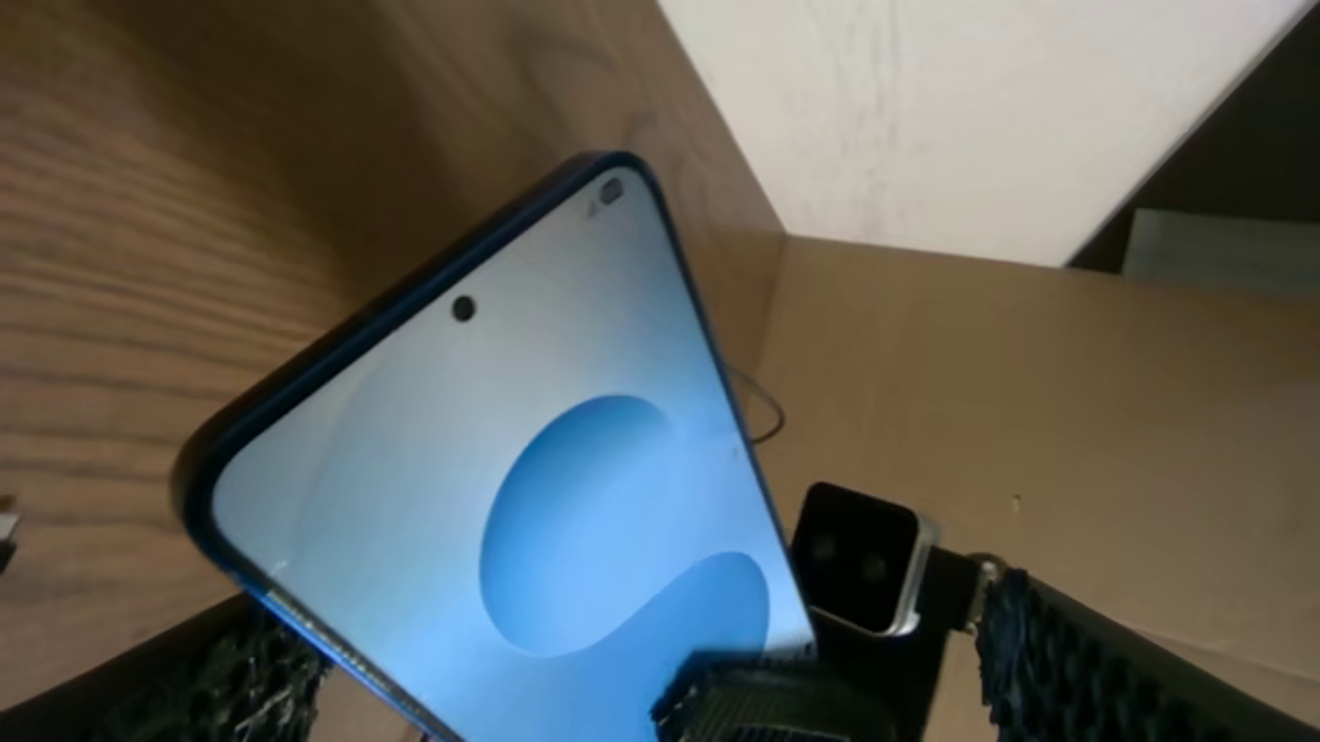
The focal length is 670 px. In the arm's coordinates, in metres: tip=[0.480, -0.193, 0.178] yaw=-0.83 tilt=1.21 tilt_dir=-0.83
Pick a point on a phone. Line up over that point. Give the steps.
Phone: pixel (475, 491)
Going straight down, the gripper lands at: (535, 572)
Gap right in the image ≈ -0.005 m
Gap up in the image ≈ 0.018 m
Image right, in the arm's axes = (cos(yaw), sin(yaw)) = (cos(-0.83), sin(-0.83)) = (0.675, -0.738)
Image up, in the arm's axes = (-sin(yaw), cos(yaw)) = (0.738, 0.675)
Move = gap right × image right + gap up × image up = -0.005 × (0.675, -0.738) + 0.018 × (0.738, 0.675) = (0.010, 0.016) m
Goal = tip + move = (0.480, -0.193) + (0.010, 0.016) = (0.490, -0.177) m
Length of the move = √(0.010² + 0.016²) = 0.019 m
Lined up already (within 0.02 m)? 0.019 < 0.02, so yes
